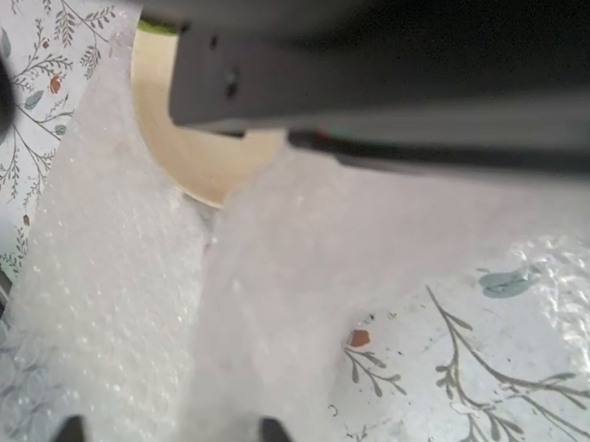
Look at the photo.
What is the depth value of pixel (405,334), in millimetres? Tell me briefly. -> In this image, the depth of pixel (405,334) is roughly 233 millimetres.
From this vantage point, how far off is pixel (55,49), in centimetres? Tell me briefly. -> Pixel (55,49) sits 30.2 centimetres from the camera.
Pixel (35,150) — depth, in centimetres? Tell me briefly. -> From the lens, pixel (35,150) is about 31.4 centimetres away.
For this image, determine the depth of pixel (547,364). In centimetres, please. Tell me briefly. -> Pixel (547,364) lies at roughly 21.7 centimetres from the camera.
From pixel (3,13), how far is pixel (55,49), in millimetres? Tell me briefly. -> The distance of pixel (3,13) from pixel (55,49) is about 77 millimetres.
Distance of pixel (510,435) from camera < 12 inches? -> Yep.
